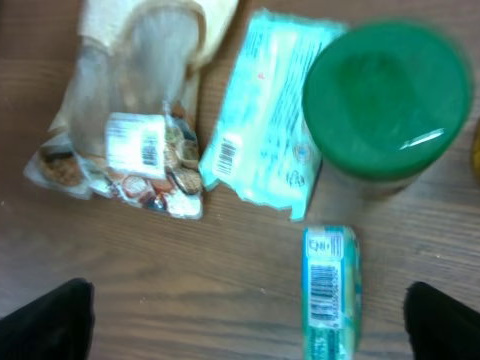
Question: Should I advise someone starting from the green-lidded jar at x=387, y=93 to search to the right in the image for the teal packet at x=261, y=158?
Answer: no

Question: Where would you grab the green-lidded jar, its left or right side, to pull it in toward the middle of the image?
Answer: left

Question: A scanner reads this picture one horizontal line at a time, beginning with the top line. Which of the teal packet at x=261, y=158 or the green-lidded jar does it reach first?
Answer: the green-lidded jar

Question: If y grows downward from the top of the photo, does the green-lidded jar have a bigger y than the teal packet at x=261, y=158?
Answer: no

